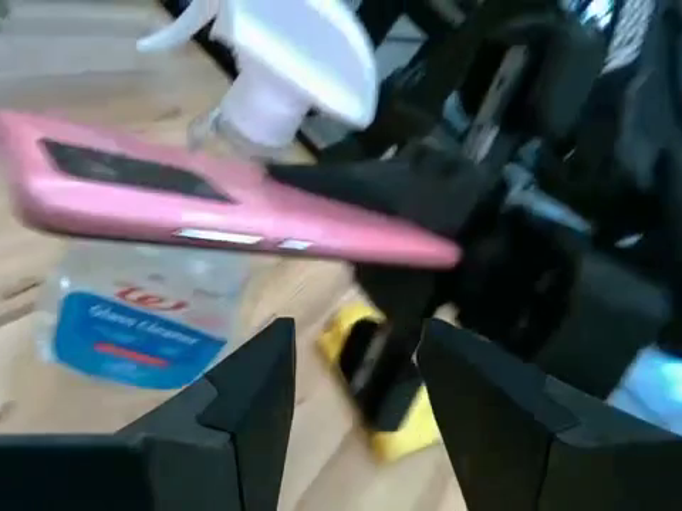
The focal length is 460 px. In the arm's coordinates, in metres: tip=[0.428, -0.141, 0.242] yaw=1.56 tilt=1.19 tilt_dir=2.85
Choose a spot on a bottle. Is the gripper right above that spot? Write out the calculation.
Bottle: at (142, 300)
Going straight down, the gripper lands: below the image
Offset right in the image: about -0.030 m
Offset up in the image: about 0.097 m
Image right, in the arm's axes = (cos(yaw), sin(yaw)) = (cos(1.56), sin(1.56)) = (0.011, 1.000)
Image up, in the arm's axes = (-sin(yaw), cos(yaw)) = (-1.000, 0.011)
Move = offset right * image right + offset up * image up = -0.030 * (0.011, 1.000) + 0.097 * (-1.000, 0.011) = (-0.097, -0.029) m
Target = tip + move = (0.428, -0.141) + (-0.097, -0.029) = (0.331, -0.170) m
Distance to move = sqrt((-0.097)^2 + (-0.029)^2) = 0.101 m
Lined up (within 0.02 m)? 0.101 >= 0.02, so no
